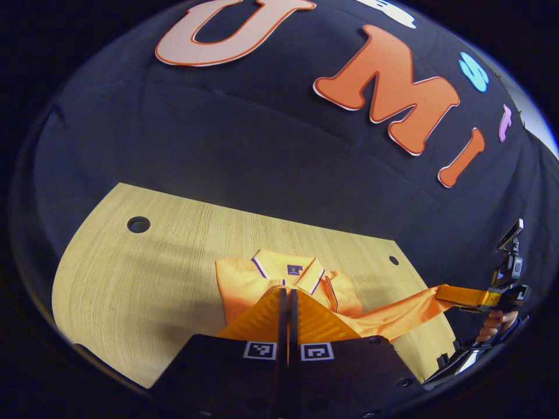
Straight-line distance, the orange shirt at (289, 279) to the wooden table at (161, 273) (millimeters)? Answer: 277
Who is nearer to the camera, the orange shirt at (289, 279) or the wooden table at (161, 273)? Answer: wooden table
Estimate the distance from the camera to the point at (294, 256). [millimeters] Answer: 457
How far away does the point at (355, 139) sit from the point where this was shot (millimeters)? Answer: 395
I want to know how far the point at (249, 261) is from the point at (357, 121). [millimeters] Answer: 438
280 millimeters: is the point at (389, 151) farther than that from the camera? True or false? Answer: true
What's the distance from my viewpoint to the point at (357, 121) (millimeters)? Answer: 357
Is the camera closer to the point at (263, 281) than to the point at (409, 251)? True or false? Answer: true
